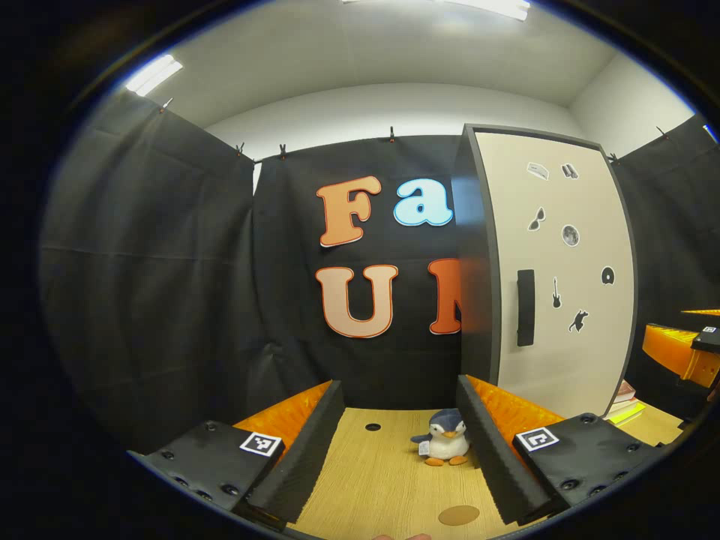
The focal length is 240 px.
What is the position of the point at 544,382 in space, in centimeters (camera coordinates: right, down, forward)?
(35.0, 25.5, 31.7)

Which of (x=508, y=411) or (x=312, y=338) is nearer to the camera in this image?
(x=508, y=411)

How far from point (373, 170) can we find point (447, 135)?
0.456 metres

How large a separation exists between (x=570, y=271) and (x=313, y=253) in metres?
0.947

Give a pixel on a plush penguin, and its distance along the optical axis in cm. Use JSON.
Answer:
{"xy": [445, 441], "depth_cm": 42.7}

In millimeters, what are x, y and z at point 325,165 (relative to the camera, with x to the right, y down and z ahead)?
(-189, -597, 1104)

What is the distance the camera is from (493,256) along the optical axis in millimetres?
370

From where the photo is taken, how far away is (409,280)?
3.028 ft

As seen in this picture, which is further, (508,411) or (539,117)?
(539,117)

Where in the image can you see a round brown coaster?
[458,516]

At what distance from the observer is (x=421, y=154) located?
39.55 inches

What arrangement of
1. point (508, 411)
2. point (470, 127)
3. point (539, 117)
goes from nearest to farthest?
point (508, 411) → point (470, 127) → point (539, 117)

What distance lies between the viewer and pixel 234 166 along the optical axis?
100.3 cm

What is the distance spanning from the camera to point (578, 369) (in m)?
0.300

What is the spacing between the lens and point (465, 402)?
113 millimetres

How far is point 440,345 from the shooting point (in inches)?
34.26

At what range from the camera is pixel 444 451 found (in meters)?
0.409

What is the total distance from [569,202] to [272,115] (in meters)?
1.779

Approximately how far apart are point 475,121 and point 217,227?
4.918 ft

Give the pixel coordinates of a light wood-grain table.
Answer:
(381, 479)
